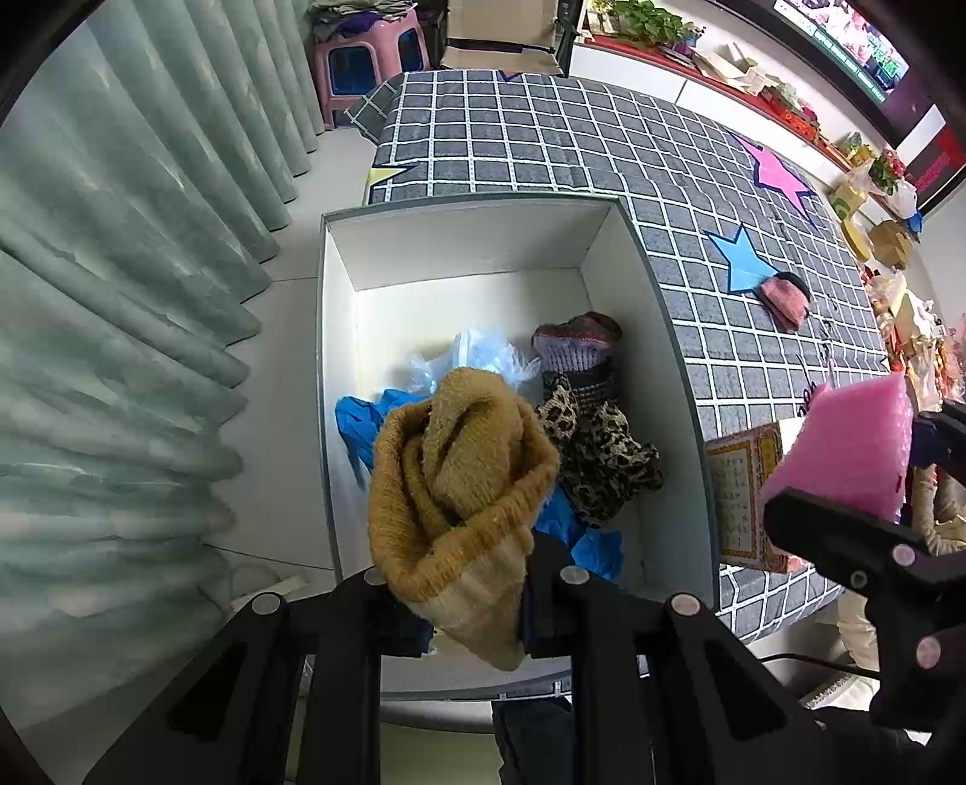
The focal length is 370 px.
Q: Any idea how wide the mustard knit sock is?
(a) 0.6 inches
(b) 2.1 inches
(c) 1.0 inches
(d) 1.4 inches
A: (d) 1.4 inches
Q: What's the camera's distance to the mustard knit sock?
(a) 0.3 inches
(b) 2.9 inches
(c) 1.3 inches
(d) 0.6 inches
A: (b) 2.9 inches
